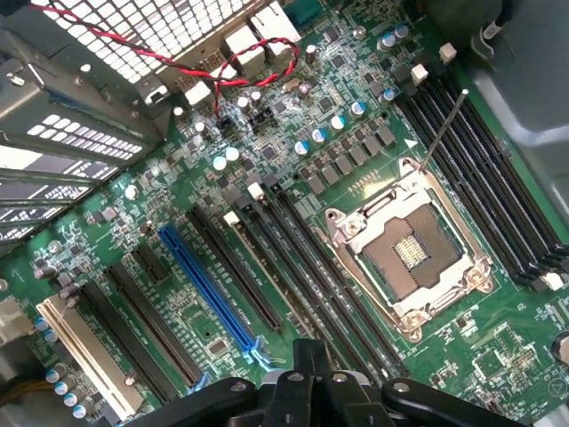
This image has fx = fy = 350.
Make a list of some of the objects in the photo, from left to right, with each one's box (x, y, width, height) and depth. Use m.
1. green computer motherboard: [0, 0, 569, 423]; 0.216 m
2. silver capacitor: [34, 266, 24, 13]; 0.210 m
3. white PCI slot: [36, 295, 107, 125]; 0.205 m
4. black expansion slot: [80, 282, 99, 123]; 0.216 m
5. black expansion slot: [104, 262, 99, 124]; 0.207 m
6. black expansion slot: [132, 243, 37, 41]; 0.208 m
7. blue PCIe slot: [158, 224, 98, 130]; 0.207 m
8. black expansion slot: [186, 206, 96, 125]; 0.211 m
9. silver capacitor: [194, 121, 16, 16]; 0.202 m
10. silver capacitor: [237, 96, 15, 19]; 0.202 m
11. black RAM slot: [238, 197, 135, 181]; 0.217 m
12. silver capacitor: [250, 91, 12, 17]; 0.202 m
13. silver capacitor: [305, 44, 12, 21]; 0.202 m
14. black expansion slot: [397, 73, 172, 217]; 0.218 m
15. black RAM slot: [398, 101, 126, 174]; 0.214 m
16. black RAM slot: [413, 89, 123, 176]; 0.216 m

